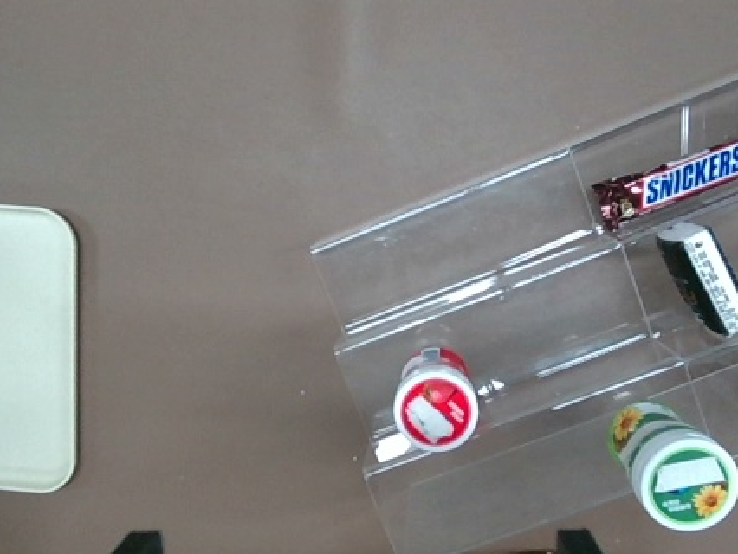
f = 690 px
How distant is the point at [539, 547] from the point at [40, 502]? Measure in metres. They're about 0.447 m apart.
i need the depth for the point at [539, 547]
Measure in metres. It's 0.596 m away.
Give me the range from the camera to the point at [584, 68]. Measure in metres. Approximately 0.538 m.
